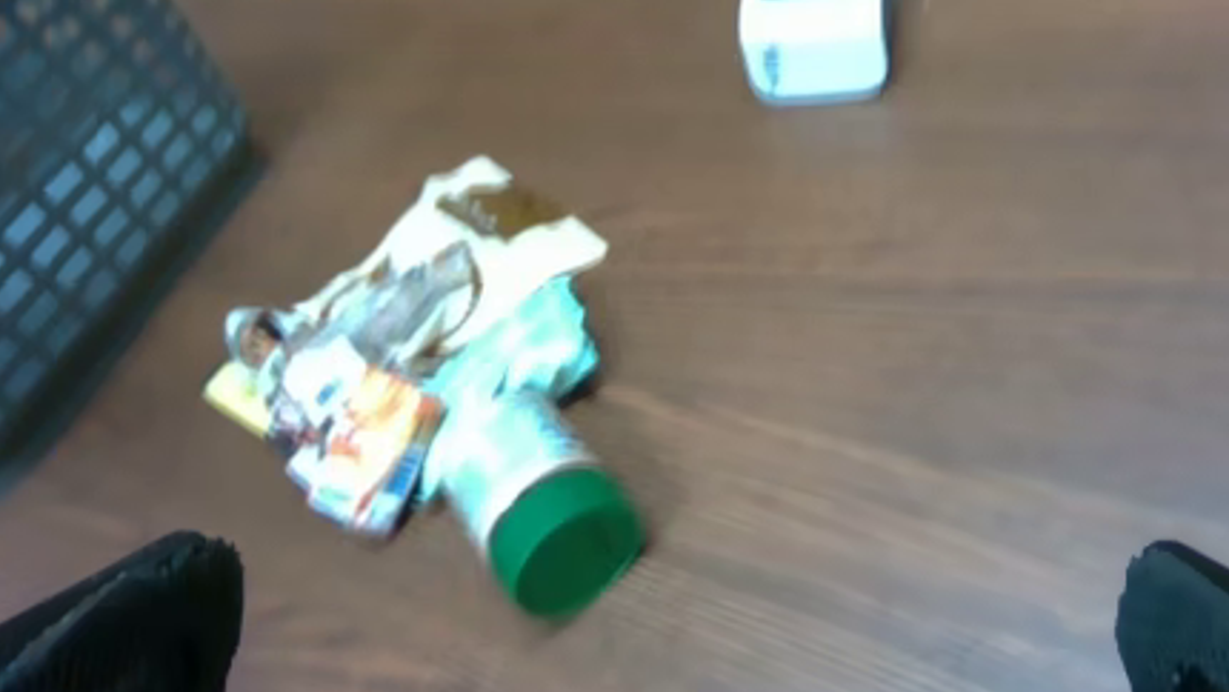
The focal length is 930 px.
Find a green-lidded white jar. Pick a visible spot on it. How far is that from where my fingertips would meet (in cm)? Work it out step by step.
Where the fingertips would meet: at (681, 585), depth: about 9.5 cm
Green-lidded white jar: at (541, 507), depth: about 39.2 cm
Ahead = object depth - fingertip depth = 39.2 - 9.5 = 29.7 cm
Right of the fingertips: about -6.0 cm
Down from the fingertips: about 7.6 cm
Distance = sqrt(ahead^2 + right^2 + down^2) = sqrt(29.7^2 + (-6.0)^2 + 7.6^2) = 31.2 cm
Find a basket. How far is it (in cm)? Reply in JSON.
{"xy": [15, 121], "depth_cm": 57.0}
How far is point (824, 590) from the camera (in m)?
0.397
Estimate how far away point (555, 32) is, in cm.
76.0
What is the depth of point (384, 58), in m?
0.827
